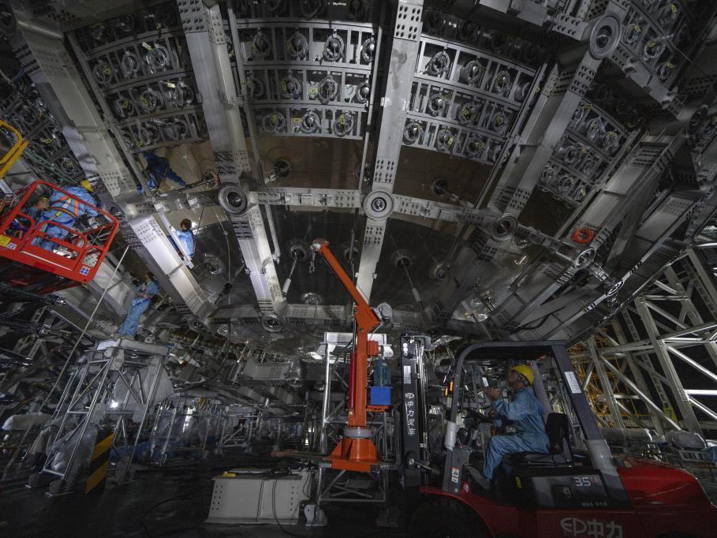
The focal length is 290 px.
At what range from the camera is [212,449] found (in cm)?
1445

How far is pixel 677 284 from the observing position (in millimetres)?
14236

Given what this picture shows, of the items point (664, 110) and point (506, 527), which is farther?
point (664, 110)

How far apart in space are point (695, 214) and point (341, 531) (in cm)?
1085

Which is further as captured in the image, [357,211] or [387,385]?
[357,211]

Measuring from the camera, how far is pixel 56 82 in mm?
6057

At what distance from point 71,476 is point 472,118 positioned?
11.2 metres

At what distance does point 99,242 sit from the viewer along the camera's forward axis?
26.2ft

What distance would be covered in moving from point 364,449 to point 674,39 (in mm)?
11585

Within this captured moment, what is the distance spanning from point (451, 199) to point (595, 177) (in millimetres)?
3898

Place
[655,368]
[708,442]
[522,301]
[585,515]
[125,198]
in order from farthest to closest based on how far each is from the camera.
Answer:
[655,368] > [708,442] > [522,301] > [125,198] > [585,515]

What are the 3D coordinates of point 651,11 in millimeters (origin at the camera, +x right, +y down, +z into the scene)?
(6622, -5834, 6656)

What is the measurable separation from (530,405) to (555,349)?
82cm

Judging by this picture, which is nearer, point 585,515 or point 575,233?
point 585,515

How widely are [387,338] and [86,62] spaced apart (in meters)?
11.1

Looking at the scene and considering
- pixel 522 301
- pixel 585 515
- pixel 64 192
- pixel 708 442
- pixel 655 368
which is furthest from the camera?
pixel 655 368

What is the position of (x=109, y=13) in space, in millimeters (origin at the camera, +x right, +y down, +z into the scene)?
(-5256, -5390, 6003)

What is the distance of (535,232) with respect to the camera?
742 cm

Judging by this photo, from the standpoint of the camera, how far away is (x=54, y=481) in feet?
16.9

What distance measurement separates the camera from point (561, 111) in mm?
6654

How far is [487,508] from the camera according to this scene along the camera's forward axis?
3265 mm

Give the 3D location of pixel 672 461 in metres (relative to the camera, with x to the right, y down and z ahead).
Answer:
(10.50, 6.46, 9.84)

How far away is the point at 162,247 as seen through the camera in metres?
7.43
